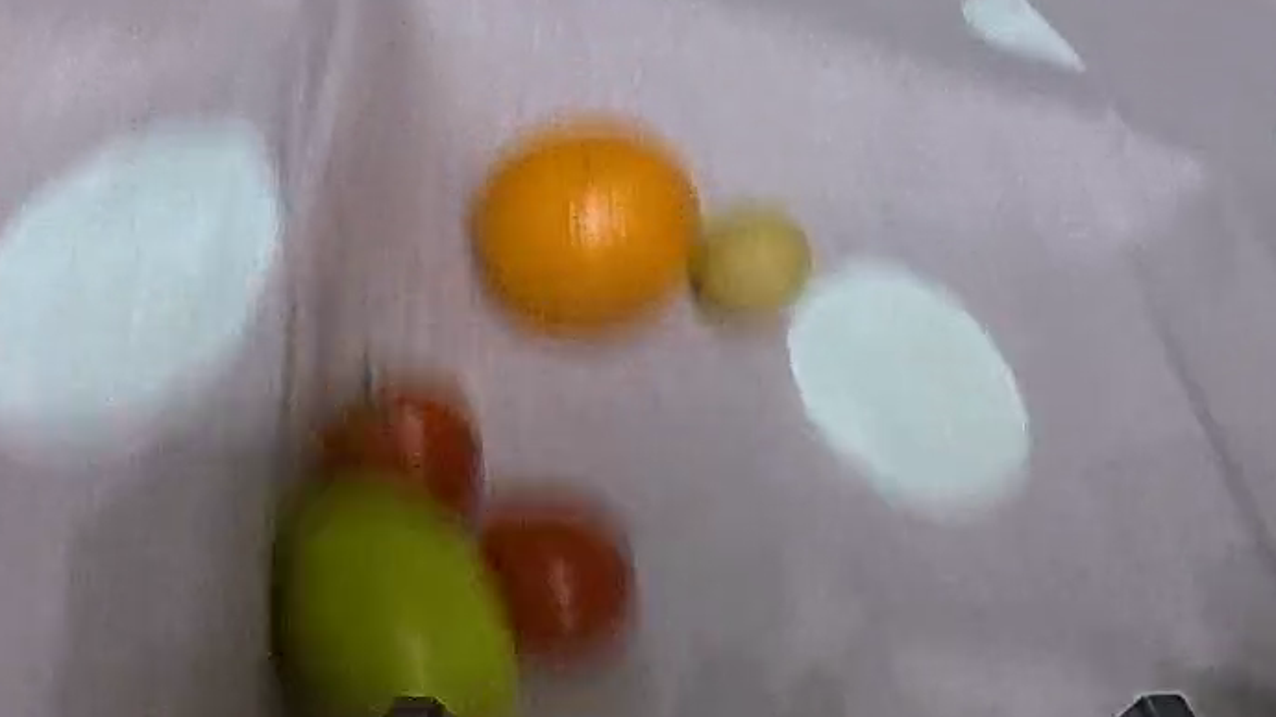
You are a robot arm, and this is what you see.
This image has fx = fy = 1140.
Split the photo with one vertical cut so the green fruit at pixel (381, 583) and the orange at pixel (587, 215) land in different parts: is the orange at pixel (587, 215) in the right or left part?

Right.

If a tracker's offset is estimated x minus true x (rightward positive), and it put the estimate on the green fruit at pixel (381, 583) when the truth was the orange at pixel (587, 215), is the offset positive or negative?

Negative.

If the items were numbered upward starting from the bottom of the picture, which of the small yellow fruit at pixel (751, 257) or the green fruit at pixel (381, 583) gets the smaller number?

The green fruit.

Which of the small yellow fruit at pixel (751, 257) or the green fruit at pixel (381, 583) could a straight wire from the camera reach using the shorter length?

The green fruit.

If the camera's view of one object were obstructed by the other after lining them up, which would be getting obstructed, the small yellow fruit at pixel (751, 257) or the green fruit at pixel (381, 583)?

The small yellow fruit.

